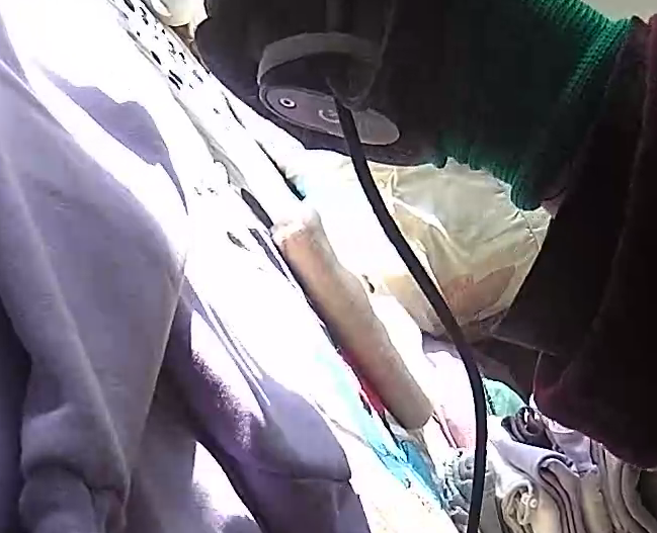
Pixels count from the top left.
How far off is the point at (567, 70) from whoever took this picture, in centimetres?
22.0 cm
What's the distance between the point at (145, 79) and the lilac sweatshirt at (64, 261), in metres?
0.530 m
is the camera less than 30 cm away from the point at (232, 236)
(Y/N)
N
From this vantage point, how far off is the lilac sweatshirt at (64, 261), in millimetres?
191 mm
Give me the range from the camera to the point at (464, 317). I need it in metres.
1.155 m
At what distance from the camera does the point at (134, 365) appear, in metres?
0.184 m
